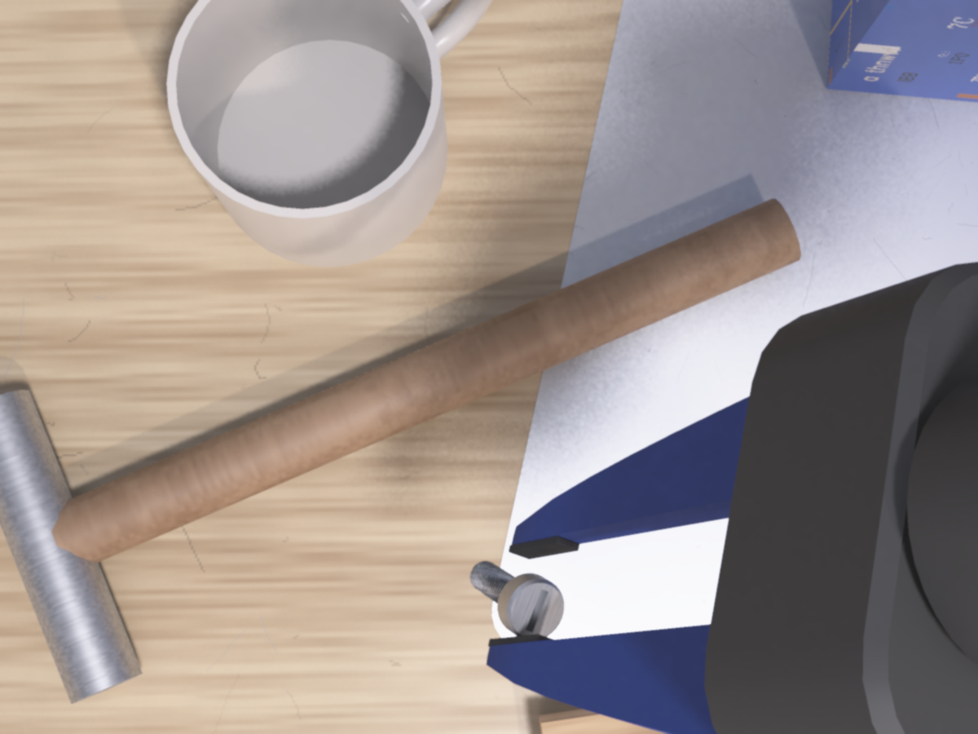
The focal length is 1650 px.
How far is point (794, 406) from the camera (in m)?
0.288
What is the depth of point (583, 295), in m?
0.592
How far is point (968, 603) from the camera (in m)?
0.246
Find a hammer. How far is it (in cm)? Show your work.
Location: (328, 430)
Edge pixels: (14, 558), (800, 246)
Span in pixels = √((800 − 14)² + (558 − 246)²) = 846 px
Actual span ≈ 30.0 cm
Distance from the camera = focal length × actual span ÷ span in pixels = 1650 × 30.0 ÷ 846 = 58.5 cm
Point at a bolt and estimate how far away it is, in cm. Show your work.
Location: (521, 599)
Edge pixels: (507, 629), (521, 574)
Span in pixels = √((521 − 507)² + (629 − 574)²) = 57 px
Actual span ≈ 1.3 cm
Distance from the camera = focal length × actual span ÷ span in pixels = 1650 × 1.3 ÷ 57 = 37.6 cm
